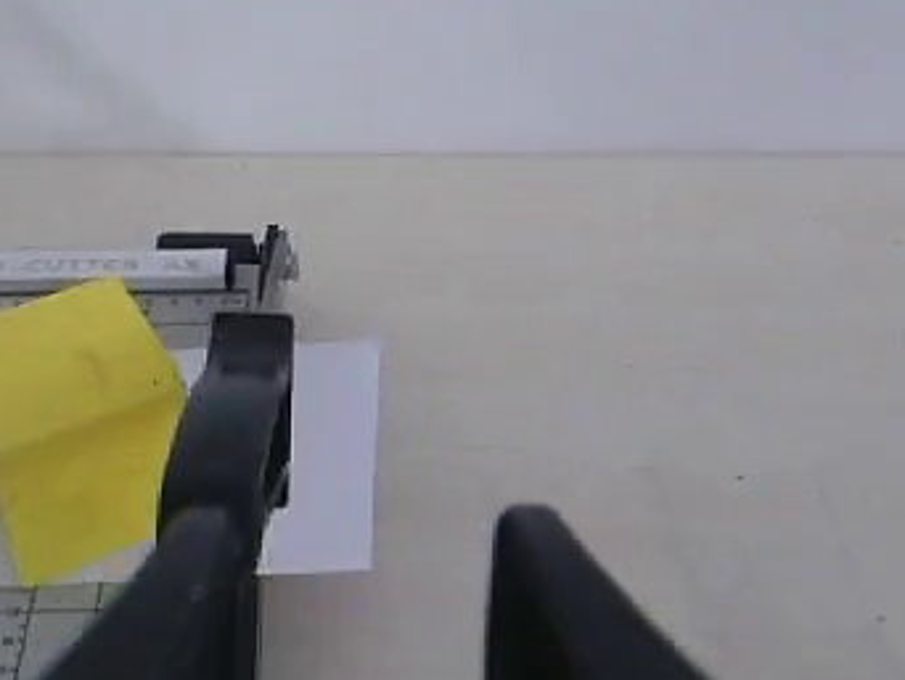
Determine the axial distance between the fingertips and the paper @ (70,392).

Around 24.5 centimeters forward.

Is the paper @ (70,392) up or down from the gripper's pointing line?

It's down.

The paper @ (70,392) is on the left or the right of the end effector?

My answer: left.

